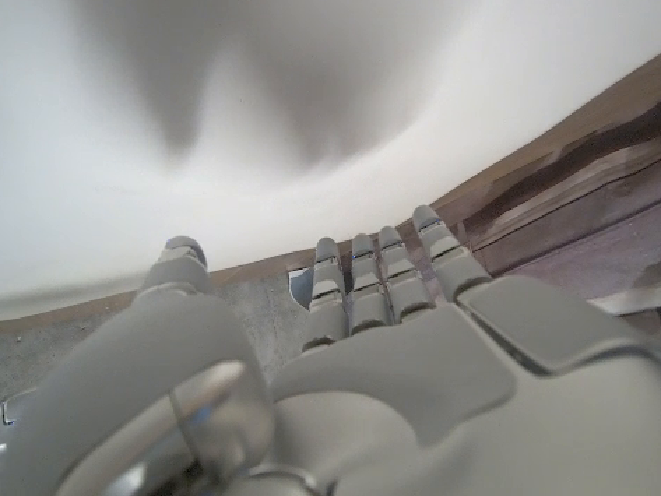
What's the camera depth reading for the spot at pixel (x=626, y=228)? Roughly is fine. Don't use digits. -> thirty-seven centimetres
How much distance separates the camera from the spot at pixel (x=530, y=208)? Roughly is fine. Don't use digits. -> forty-five centimetres
What is the distance between the spot at pixel (x=642, y=210) and the spot at pixel (x=292, y=324), measured point to point? Roughly is fine. Don't use digits. -> seventy-five centimetres
Depth estimate for the spot at pixel (x=587, y=154), please. Roughly is fine. Don't use digits. -> forty-one centimetres
please estimate depth for the spot at pixel (x=447, y=183)
Roughly is fine. Don't use digits. -> forty centimetres
Looking at this photo, is the spot at pixel (x=292, y=324) or the spot at pixel (x=642, y=210) farther from where the picture was taken? -> the spot at pixel (x=292, y=324)
